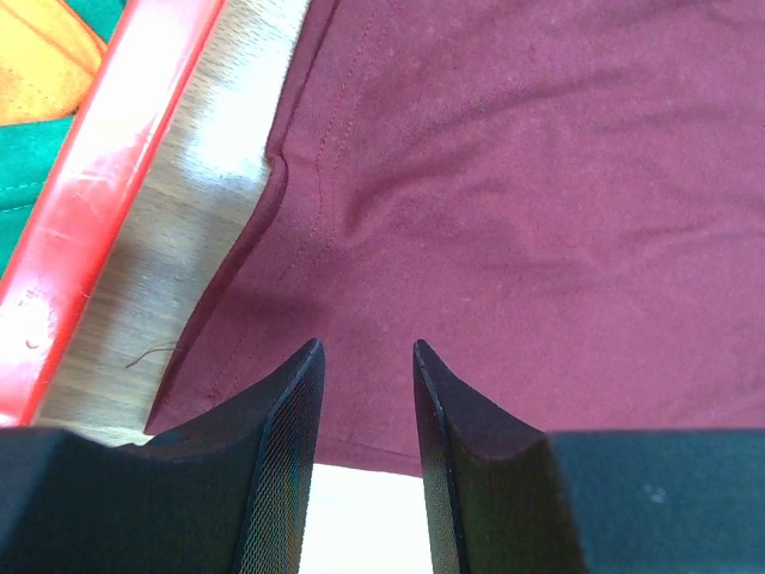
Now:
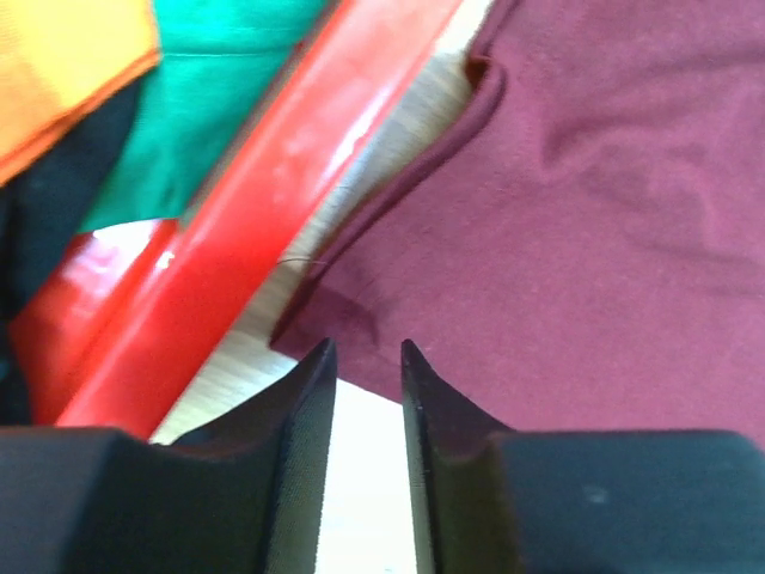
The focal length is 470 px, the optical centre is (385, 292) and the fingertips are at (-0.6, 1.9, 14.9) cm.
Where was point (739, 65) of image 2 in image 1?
[512, 107]
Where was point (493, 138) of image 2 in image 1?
[286, 223]
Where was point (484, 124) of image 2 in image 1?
[276, 214]
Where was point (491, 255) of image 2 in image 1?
[335, 310]
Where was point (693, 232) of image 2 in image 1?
[516, 249]
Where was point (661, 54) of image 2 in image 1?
[435, 116]
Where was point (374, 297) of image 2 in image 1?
[236, 373]
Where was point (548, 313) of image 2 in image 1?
[404, 347]
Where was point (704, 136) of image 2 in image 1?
[496, 171]
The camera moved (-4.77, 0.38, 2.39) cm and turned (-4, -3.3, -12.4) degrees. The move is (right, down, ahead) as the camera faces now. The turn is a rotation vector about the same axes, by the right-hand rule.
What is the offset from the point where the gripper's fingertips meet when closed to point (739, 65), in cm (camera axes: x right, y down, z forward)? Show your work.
Same point in image 1: (512, 107)
Lens distortion: small
With the camera's turn undone = (512, 107) rotated by (4, 3.3, 12.4) degrees = (588, 101)
Parallax in x = 588 - 739 = -151 px
Pixels from centre = 588 - 385 = 203 px
Depth = (focal length * move right - pixels from centre * move ahead) / parallax = (470 * (-4.77) - 203 * 2.39) / (-151) = (-2241.9 - 485.17) / (-151) = -2727.07 / (-151) = 18.1 cm
Right of the camera ~ 13.8 cm
Down from the camera ~ -8.8 cm
Offset = (right, down, depth) - fingertips = (13.8, -8.8, 18.1) - (-0.6, 1.9, 14.9) = (14.4, -10.7, 3.2) cm
Between the fingers? no
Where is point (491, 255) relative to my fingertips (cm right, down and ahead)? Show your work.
Same point in image 1: (335, 310)
Lens distortion: small
With the camera's turn undone = (335, 310) rotated by (4, 3.3, 12.4) degrees = (363, 269)
Parallax in x = 363 - 491 = -128 px
Pixels from centre = 363 - 385 = -22 px
Depth = (focal length * move right - pixels from centre * move ahead) / parallax = (470 * (-4.77) - (-22) * 2.39) / (-128) = (-2241.9 - (-52.58)) / (-128) = -2189.32 / (-128) = 17.1 cm
Right of the camera = (x - centre x) * depth / focal length = (491 - 385) * 17.1 / 470 = 3.9 cm
Down from the camera = (y - centre y) * depth / focal length = (255 - 292) * 17.1 / 470 = -1.3 cm
Offset = (right, down, depth) - fingertips = (3.9, -1.3, 17.1) - (-0.6, 1.9, 14.9) = (4.5, -3.2, 2.2) cm
Between the fingers? no
